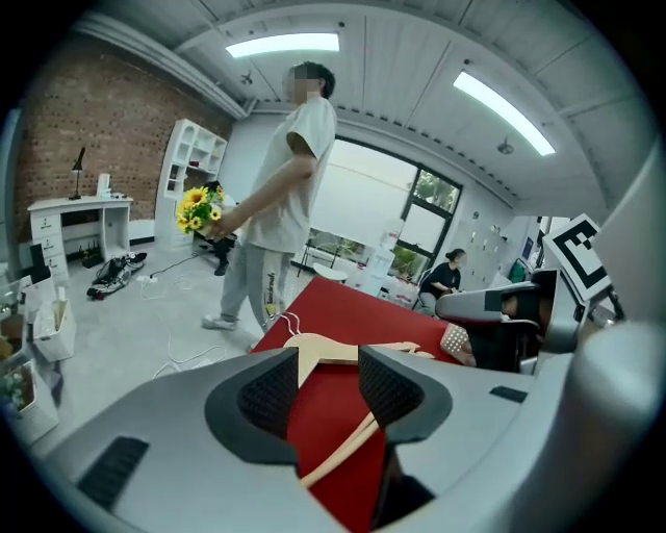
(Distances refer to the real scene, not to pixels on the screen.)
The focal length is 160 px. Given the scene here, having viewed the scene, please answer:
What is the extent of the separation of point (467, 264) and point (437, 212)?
1.141 metres

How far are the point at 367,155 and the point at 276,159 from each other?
2751mm

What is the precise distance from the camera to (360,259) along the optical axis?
3.046m

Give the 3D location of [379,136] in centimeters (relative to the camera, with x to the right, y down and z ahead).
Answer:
(80.9, -225.7, 216.3)

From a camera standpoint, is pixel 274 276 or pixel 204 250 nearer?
pixel 274 276

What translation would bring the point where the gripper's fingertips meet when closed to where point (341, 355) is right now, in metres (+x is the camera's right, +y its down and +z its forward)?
(0.008, 0.084, 0.121)

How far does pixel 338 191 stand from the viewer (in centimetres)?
274.2

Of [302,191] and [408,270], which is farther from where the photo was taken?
[408,270]

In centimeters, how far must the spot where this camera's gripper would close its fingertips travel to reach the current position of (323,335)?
20.4

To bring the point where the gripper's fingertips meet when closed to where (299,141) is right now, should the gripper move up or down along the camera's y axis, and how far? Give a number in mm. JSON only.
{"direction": "up", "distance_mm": 490}

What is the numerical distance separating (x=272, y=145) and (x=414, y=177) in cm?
288.3

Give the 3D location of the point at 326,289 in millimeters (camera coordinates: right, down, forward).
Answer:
(-18, 67, 492)

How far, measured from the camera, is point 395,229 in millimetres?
2196

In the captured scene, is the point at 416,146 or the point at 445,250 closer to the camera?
the point at 416,146

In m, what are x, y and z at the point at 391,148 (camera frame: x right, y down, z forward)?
(1.074, -2.165, 2.318)

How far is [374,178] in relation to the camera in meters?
2.608

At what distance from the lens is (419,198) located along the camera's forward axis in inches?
100.96

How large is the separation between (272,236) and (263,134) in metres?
3.247

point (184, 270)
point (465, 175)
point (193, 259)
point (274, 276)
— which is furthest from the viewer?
point (465, 175)

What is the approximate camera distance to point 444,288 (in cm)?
174.3

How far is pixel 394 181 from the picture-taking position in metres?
2.567

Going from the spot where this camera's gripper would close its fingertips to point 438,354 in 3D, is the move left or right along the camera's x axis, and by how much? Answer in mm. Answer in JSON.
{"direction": "right", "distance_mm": 267}

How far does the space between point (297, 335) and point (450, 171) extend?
3.462 metres

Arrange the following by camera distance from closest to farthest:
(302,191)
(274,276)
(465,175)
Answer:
(302,191)
(274,276)
(465,175)

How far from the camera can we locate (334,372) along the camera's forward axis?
21.8 centimetres

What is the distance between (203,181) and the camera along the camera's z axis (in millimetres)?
2242

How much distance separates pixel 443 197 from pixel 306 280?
3.009m
